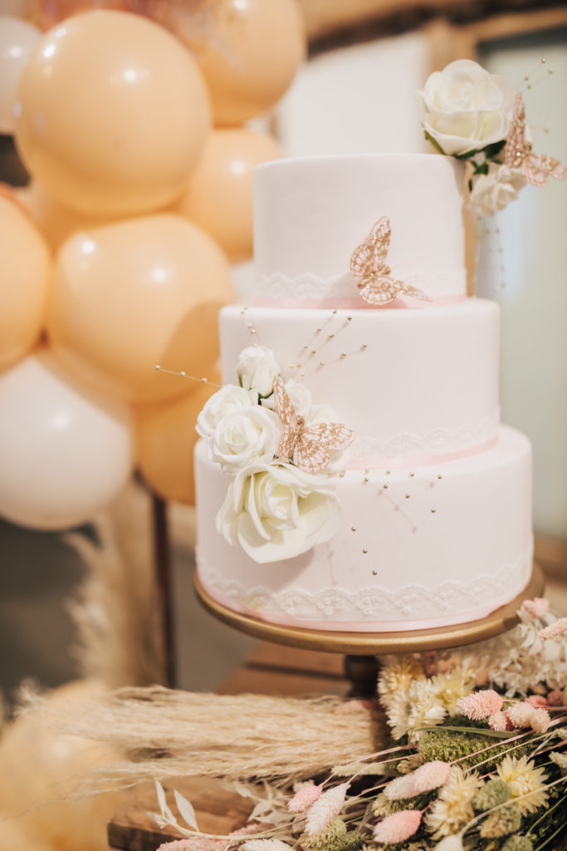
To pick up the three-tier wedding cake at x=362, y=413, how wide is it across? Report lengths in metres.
Probably around 0.246m.

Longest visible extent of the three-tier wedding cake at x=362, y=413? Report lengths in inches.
Estimated 15.3in.

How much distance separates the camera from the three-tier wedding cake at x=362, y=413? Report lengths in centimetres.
Roughly 93.8cm.

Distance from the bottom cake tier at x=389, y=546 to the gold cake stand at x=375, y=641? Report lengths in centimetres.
roughly 7.7cm

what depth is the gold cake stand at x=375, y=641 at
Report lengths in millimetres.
Approximately 924mm.

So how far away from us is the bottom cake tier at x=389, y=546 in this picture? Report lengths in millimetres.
I'd say 929mm.

